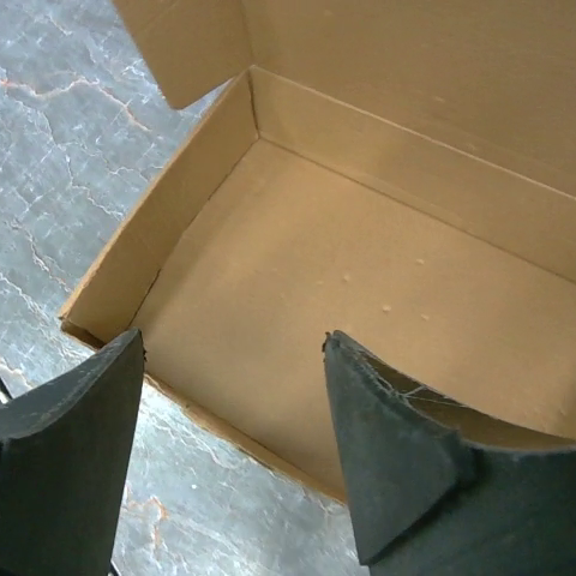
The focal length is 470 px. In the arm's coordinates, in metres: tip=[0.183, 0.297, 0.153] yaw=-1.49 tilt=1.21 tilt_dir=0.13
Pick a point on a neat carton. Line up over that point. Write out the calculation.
Neat carton: at (400, 177)
Where the gripper would land: (261, 391)
Gap right in the image ~ 0.088 m
Gap up in the image ~ 0.121 m
Image right, in the arm's axes = (cos(yaw), sin(yaw)) = (cos(-1.49), sin(-1.49)) = (0.081, -0.997)
Image up, in the arm's axes = (-sin(yaw), cos(yaw)) = (0.997, 0.081)
Move = gap right * image right + gap up * image up = 0.088 * (0.081, -0.997) + 0.121 * (0.997, 0.081) = (0.128, -0.078) m
Target = tip + move = (0.183, 0.297) + (0.128, -0.078) = (0.311, 0.219) m
Distance to move = sqrt(0.128**2 + (-0.078)**2) = 0.150 m
Lined up to begin with (within 0.02 m)? 0.150 >= 0.02, so no
